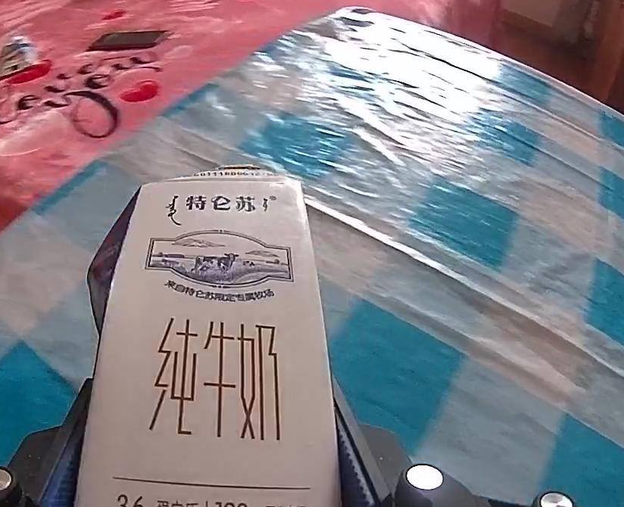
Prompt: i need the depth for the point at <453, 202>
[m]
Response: Its depth is about 0.268 m.

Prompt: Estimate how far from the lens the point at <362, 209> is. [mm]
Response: Its depth is about 257 mm.

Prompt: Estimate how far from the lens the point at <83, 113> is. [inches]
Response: Around 19.8 in.

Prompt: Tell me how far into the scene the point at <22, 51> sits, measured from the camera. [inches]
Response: Around 26.0 in.

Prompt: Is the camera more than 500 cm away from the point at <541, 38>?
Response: no

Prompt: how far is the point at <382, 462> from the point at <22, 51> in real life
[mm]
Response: It's about 874 mm.

